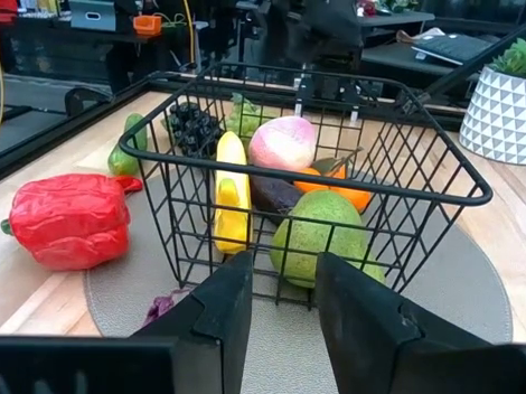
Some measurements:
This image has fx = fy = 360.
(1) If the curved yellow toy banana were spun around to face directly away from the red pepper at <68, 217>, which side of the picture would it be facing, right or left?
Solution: Right
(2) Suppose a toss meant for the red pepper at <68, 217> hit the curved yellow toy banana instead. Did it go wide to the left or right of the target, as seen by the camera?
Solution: Right
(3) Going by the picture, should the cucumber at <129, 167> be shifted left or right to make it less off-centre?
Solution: Right
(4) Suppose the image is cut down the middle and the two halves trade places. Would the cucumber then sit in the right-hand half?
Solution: Yes
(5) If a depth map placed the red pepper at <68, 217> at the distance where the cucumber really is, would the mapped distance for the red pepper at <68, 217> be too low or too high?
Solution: Too high
